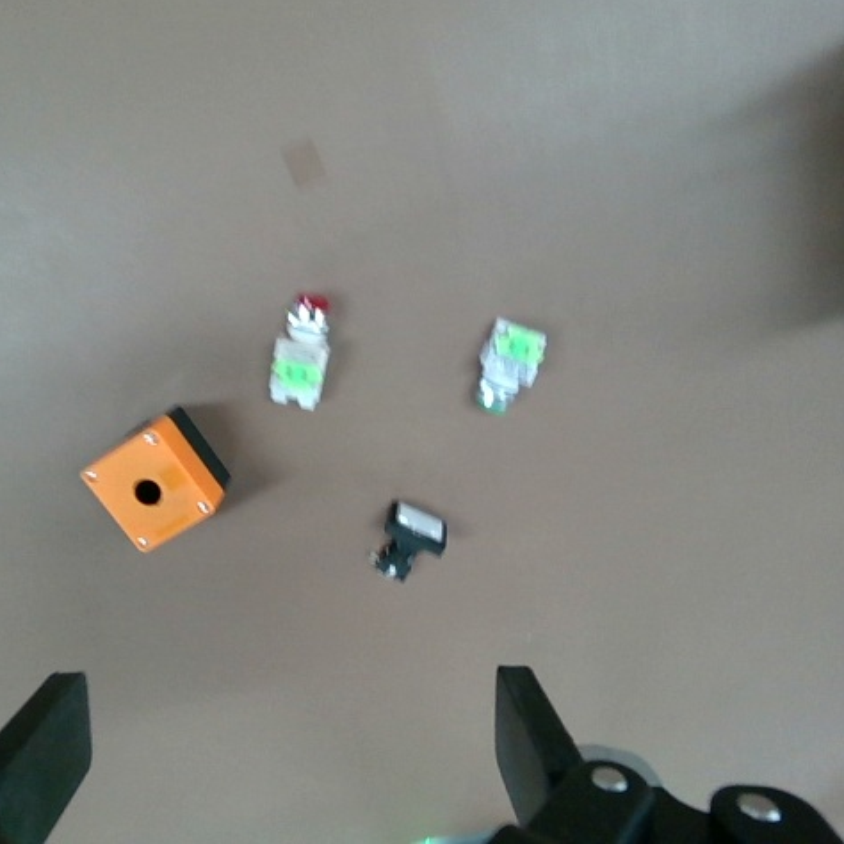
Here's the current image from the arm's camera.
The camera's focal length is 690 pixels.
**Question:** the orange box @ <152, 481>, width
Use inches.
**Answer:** 3.5 inches.

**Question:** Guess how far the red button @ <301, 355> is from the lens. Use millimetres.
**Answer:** 510 millimetres.

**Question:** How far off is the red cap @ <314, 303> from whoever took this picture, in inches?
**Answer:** 20.0 inches.

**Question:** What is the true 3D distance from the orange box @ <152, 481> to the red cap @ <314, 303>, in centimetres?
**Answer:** 18.2 centimetres.

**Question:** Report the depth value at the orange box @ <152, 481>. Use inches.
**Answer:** 20.6 inches.

